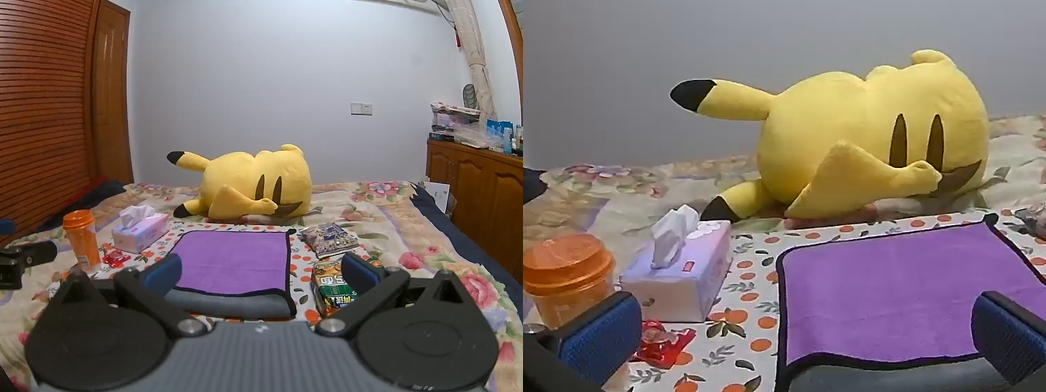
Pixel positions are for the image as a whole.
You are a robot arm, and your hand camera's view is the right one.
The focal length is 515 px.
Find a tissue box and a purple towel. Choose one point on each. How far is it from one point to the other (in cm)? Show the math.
Tissue box: at (683, 266), depth ≈ 53.1 cm
Purple towel: at (903, 285), depth ≈ 55.7 cm
Offset in the image plane ≈ 24.0 cm
Depth offset = 55.7 − 53.1 = 2.6 cm
Straight-line distance = √(offset in the image plane² + depth offset²) = √(24.0² + 2.6²) = 24.1 cm
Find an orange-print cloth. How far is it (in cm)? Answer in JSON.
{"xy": [735, 321], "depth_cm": 52.1}
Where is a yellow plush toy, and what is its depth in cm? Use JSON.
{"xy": [859, 141], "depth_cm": 79.6}
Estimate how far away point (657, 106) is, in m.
1.882
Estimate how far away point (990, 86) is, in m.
1.881
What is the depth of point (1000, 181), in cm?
89.3
